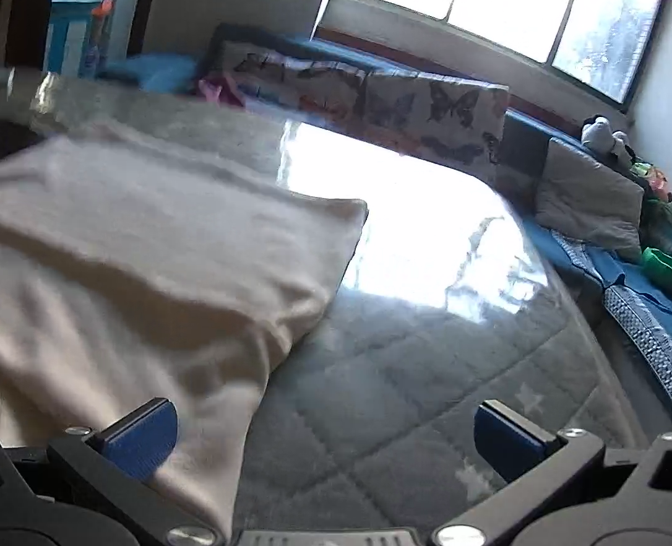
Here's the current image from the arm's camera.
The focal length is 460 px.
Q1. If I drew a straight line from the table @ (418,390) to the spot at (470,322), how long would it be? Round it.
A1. In the real scene, the table @ (418,390) and the spot at (470,322) are separated by 9 cm, point to point.

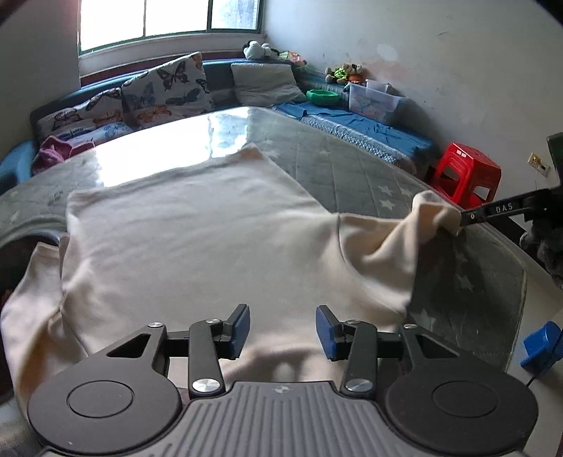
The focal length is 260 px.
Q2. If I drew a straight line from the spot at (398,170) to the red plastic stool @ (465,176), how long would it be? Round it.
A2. In the real scene, the spot at (398,170) and the red plastic stool @ (465,176) are separated by 107 cm, point to point.

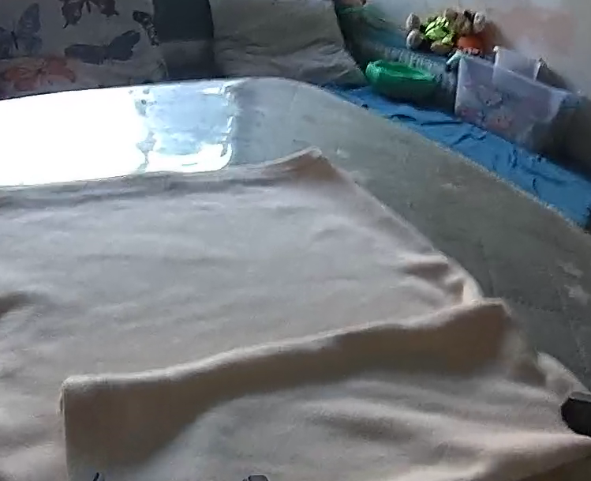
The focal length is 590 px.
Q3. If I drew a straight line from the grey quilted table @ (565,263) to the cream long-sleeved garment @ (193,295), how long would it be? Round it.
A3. In the real scene, the grey quilted table @ (565,263) and the cream long-sleeved garment @ (193,295) are separated by 29 cm, point to point.

